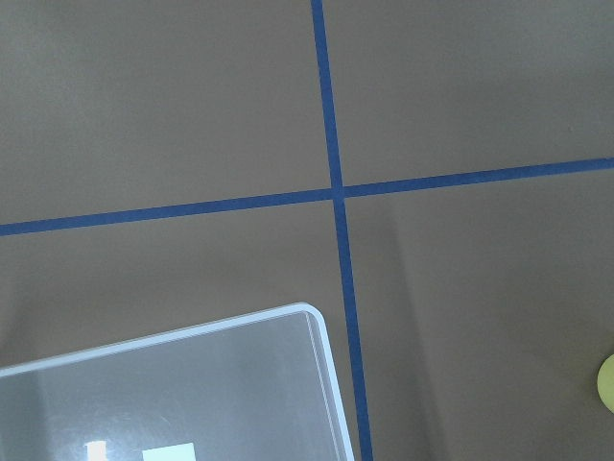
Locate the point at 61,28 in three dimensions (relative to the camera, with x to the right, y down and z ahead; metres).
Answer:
(-0.223, -0.186, 0.404)

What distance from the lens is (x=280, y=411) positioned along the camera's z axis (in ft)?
1.253

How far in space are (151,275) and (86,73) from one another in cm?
19.1

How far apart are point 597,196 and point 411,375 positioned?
8.73 inches

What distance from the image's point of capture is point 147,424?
385 millimetres

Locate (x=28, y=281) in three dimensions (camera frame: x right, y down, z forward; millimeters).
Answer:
(-247, 43, 394)

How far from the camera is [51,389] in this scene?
38.8 cm

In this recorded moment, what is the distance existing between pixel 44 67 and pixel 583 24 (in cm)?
48.3

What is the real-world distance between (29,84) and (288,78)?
0.772ft

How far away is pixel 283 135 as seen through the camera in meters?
0.394

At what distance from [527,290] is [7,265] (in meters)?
0.456

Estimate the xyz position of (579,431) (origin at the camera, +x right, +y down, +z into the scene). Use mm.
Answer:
(230, 168, 374)

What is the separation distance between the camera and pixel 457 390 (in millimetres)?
379

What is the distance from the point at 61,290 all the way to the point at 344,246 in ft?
0.827

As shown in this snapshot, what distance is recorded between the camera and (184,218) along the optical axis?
1.290 feet

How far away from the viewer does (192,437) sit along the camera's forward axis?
1.256 ft

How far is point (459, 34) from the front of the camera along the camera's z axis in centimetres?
39.3

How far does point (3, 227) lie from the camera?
0.397 meters
